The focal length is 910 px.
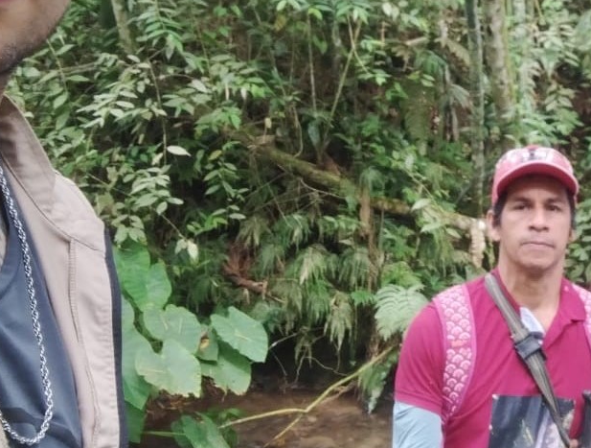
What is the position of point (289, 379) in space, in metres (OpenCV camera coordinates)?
(-0.03, 0.99, 5.99)

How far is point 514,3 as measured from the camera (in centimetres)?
655

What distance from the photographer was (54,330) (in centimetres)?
119

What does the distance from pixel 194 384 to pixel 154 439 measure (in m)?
1.12

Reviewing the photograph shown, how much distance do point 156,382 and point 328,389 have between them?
1.63 m

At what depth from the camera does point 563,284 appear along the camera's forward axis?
7.63 ft

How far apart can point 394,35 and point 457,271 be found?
173 cm

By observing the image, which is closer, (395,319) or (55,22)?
(55,22)

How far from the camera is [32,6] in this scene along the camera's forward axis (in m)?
1.01

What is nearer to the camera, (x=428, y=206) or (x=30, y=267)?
(x=30, y=267)

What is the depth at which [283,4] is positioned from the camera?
18.1 feet

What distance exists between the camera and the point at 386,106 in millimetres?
6384

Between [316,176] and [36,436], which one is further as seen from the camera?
[316,176]

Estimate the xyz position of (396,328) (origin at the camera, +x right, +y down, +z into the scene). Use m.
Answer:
(0.57, 0.58, 5.13)

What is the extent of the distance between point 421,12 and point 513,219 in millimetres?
4260

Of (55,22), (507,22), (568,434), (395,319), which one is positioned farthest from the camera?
(507,22)

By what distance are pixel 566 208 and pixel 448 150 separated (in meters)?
4.20

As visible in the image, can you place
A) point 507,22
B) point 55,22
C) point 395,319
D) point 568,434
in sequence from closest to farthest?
point 55,22, point 568,434, point 395,319, point 507,22

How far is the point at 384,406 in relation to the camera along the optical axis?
5774 mm

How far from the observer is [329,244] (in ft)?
19.8

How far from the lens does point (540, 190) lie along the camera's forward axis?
7.43 ft

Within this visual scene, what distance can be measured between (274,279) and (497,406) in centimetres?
374

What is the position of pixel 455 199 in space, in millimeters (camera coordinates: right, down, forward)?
(1111, -172, 6255)
